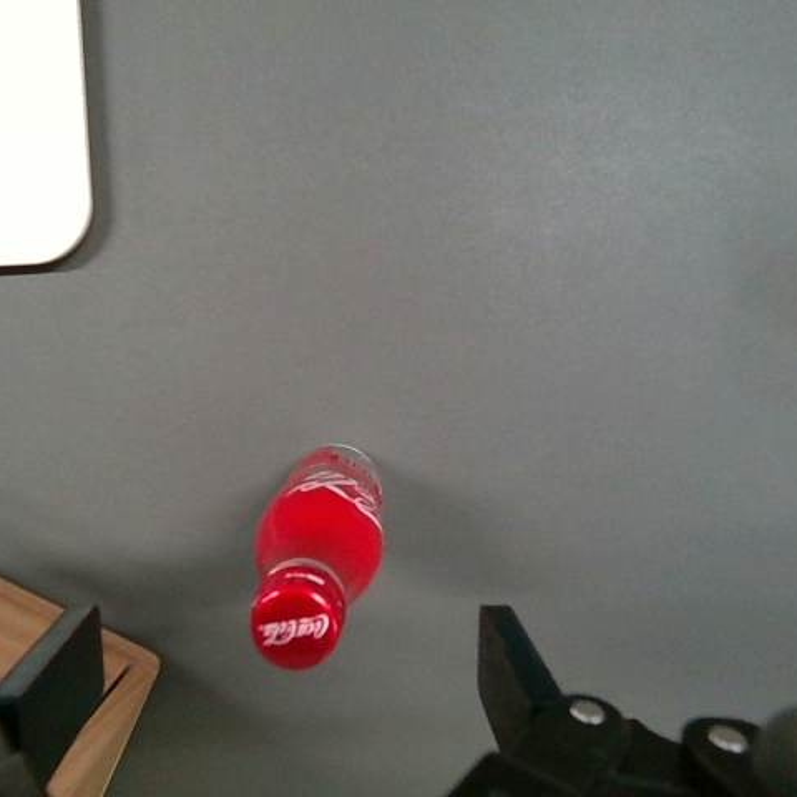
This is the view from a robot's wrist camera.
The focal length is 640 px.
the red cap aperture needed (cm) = 2.8
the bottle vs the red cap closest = red cap
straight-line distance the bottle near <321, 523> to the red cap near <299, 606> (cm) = 5.4
